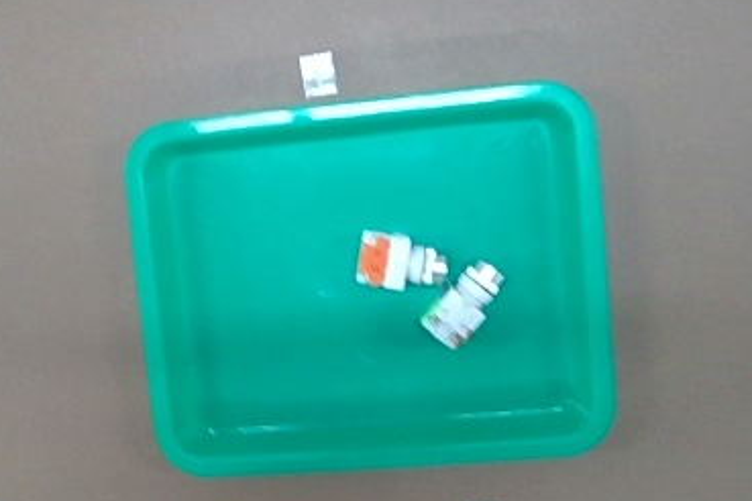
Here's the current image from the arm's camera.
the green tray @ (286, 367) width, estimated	13 in
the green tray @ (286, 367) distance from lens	24 in
